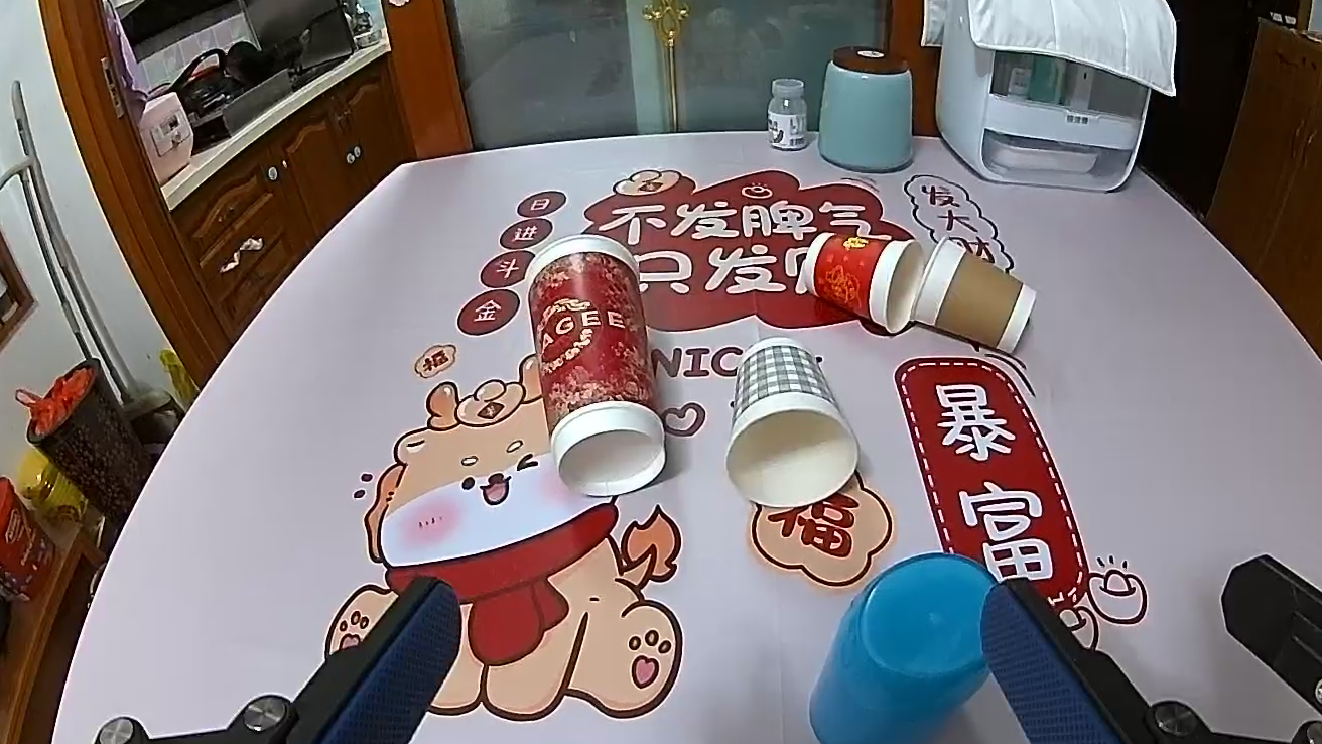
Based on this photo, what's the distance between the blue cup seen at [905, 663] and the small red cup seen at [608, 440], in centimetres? Roughly 20.4 cm
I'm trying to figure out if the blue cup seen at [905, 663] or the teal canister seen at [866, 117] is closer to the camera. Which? The blue cup
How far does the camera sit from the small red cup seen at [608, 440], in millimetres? Roughly 336 mm
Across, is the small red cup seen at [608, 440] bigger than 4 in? No
